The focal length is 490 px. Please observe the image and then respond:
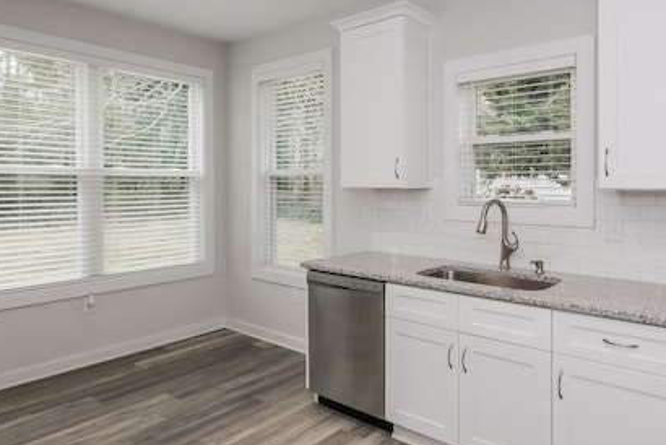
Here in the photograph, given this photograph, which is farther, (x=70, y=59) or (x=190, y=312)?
(x=190, y=312)

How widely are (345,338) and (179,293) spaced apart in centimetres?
228

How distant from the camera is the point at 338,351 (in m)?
3.01

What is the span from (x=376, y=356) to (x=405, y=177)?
1075 mm

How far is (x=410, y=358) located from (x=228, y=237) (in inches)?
112

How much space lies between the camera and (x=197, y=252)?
4875mm

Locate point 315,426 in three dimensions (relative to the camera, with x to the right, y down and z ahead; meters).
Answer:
(-0.08, 1.19, 2.99)

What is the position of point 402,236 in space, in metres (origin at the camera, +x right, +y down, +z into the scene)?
(0.50, 0.10, 3.44)

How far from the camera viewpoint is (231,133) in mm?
4953

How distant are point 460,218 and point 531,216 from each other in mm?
484

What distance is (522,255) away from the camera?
276 centimetres

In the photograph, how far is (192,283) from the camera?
4.82m

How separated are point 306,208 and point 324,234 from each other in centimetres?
35

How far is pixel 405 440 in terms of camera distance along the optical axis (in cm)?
273

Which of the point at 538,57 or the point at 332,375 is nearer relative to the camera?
the point at 538,57

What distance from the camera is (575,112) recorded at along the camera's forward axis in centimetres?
252

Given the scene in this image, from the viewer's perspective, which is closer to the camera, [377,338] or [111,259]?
[377,338]

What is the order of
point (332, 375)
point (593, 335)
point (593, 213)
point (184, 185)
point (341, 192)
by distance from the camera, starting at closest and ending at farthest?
point (593, 335) → point (593, 213) → point (332, 375) → point (341, 192) → point (184, 185)

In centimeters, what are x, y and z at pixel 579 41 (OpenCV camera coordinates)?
(132, -97, 244)

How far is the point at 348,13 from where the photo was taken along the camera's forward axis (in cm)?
378

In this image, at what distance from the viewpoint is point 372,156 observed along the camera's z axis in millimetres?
3177

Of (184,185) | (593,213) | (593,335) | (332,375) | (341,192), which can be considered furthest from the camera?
(184,185)

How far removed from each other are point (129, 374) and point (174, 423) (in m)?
0.99
